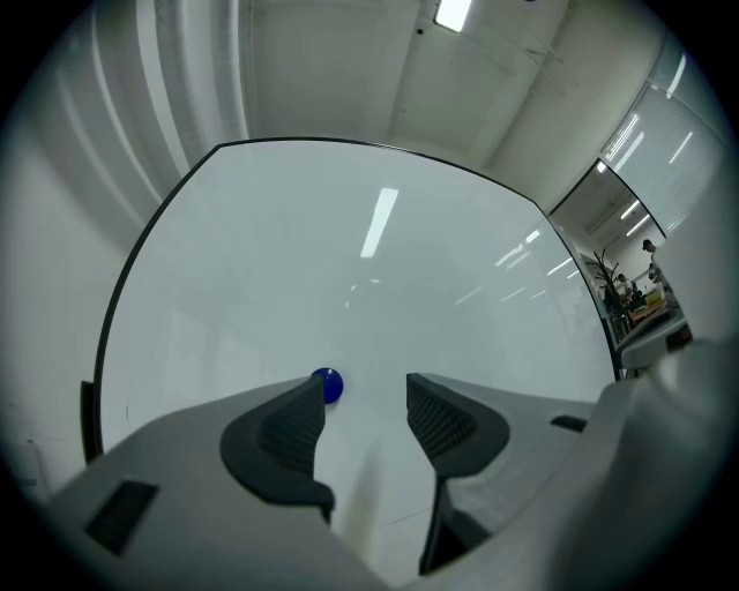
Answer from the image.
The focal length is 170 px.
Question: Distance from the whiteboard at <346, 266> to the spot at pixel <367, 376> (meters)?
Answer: I get 0.119 meters.

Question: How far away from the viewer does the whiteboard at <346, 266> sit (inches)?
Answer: Approximately 7.7 inches.

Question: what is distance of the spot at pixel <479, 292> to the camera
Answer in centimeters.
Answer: Somewhere near 22.0 centimeters.

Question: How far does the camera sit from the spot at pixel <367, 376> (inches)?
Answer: It's about 5.8 inches away.

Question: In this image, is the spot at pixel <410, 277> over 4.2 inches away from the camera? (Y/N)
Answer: Y

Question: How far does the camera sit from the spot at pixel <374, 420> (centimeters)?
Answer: The camera is 13.1 centimeters from the spot at pixel <374, 420>.

